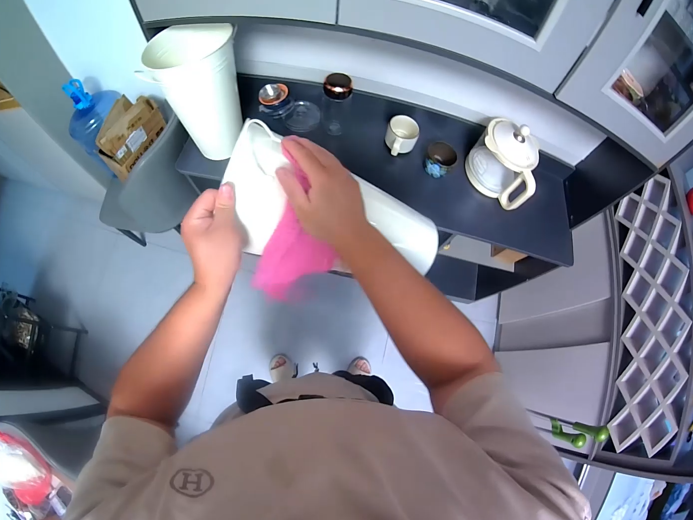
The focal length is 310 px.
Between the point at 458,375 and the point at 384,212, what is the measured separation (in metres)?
0.245

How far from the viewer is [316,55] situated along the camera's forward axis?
2.154 feet

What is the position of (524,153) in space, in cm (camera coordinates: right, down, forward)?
(44.1, -24.8, 62.3)

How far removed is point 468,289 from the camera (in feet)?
4.940

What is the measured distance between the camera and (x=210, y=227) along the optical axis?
303 mm

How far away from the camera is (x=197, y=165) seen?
2.474 ft

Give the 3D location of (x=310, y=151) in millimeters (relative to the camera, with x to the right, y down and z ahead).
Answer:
(-42, -131, 353)

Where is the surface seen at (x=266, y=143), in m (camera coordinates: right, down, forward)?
(-0.098, -0.146, 0.354)

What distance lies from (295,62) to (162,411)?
81.1 centimetres

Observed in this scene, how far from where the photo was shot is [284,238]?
0.367 m

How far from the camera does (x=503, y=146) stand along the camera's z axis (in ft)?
2.042

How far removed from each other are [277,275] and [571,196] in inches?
39.02

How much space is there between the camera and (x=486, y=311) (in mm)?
1593

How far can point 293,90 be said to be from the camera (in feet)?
2.426

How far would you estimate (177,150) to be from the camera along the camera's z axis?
702 mm

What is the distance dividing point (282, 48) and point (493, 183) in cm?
66.3
